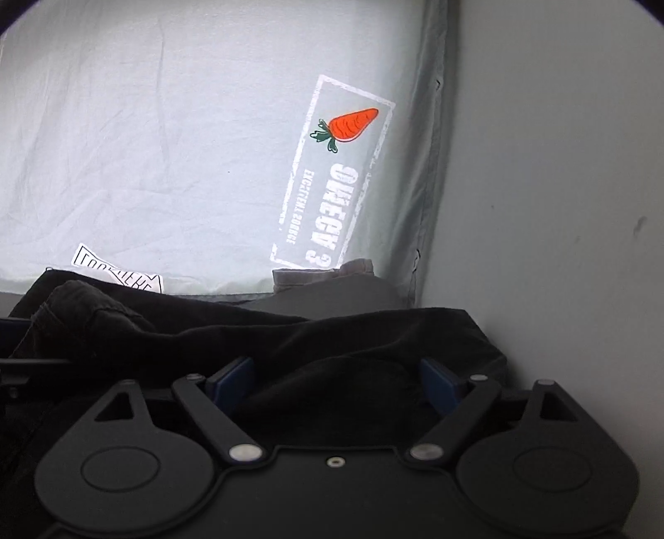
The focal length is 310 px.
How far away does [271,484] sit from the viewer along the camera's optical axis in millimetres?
47

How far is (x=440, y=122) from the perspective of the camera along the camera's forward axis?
0.742ft

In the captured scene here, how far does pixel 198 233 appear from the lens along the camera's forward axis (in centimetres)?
29.6

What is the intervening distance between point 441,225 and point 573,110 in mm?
162

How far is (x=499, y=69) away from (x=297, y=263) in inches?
10.64

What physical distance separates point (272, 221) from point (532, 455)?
0.296 metres

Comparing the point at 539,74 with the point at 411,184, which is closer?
the point at 539,74

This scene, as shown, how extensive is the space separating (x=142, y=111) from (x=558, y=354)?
1.153 ft

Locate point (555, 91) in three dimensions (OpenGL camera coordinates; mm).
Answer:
(108, 98, -103)

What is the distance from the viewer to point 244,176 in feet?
0.893

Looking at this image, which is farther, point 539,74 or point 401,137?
point 401,137

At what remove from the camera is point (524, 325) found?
137 millimetres

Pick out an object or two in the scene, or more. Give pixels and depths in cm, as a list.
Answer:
- plain grey wall (560, 166): 10.9 cm

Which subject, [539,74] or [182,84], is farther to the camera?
[182,84]

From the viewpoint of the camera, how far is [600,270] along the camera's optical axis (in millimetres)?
88

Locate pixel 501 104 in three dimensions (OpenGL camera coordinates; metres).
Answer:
(0.104, 0.117, -0.154)

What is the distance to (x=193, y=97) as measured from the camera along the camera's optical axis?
0.711 feet

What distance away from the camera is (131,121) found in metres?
0.211
